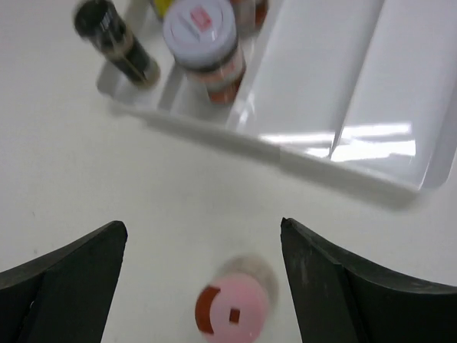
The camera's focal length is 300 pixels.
> how far the black-lidded jar at column 98, row 22 from gripper fingers
(in centimetres) Answer in JSON.
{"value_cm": 21.8}
> Give the horizontal offset in the image from the fingertips to the white tray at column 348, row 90. (in centimetres) Answer in JSON. Use signs: + is right.
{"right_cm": 14.6}
> what's the forward distance to the white tray from the fingertips along the gripper's pointing direction
(in centimetres) Answer in JSON.
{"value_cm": 19.4}
